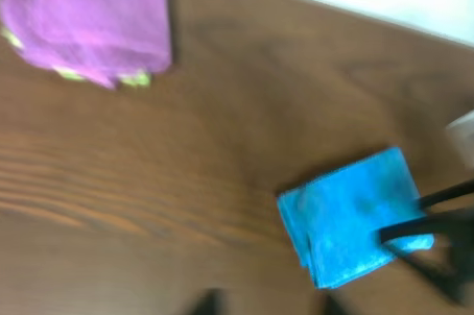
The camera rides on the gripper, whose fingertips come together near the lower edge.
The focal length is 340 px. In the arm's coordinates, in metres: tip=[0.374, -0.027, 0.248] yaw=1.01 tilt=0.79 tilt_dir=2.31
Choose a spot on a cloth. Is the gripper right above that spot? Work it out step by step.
Cloth: pixel (360, 199)
Going straight down, the gripper lands at: (196, 292)
Offset right in the picture ~ 0.161 m
Offset up in the picture ~ 0.097 m
Picture right, in the arm's axes = (cos(yaw), sin(yaw)) = (cos(1.01), sin(1.01)) = (0.532, 0.847)
Picture up, in the arm's axes = (-sin(yaw), cos(yaw)) = (-0.847, 0.532)
Move = offset right * picture right + offset up * picture up = 0.161 * (0.532, 0.847) + 0.097 * (-0.847, 0.532) = (0.003, 0.188) m
New position = tip + move = (0.374, -0.027) + (0.003, 0.188) = (0.377, 0.161) m
Distance to move = sqrt(0.003**2 + 0.188**2) = 0.188 m
Lined up (within 0.02 m)? 0.188 >= 0.02, so no
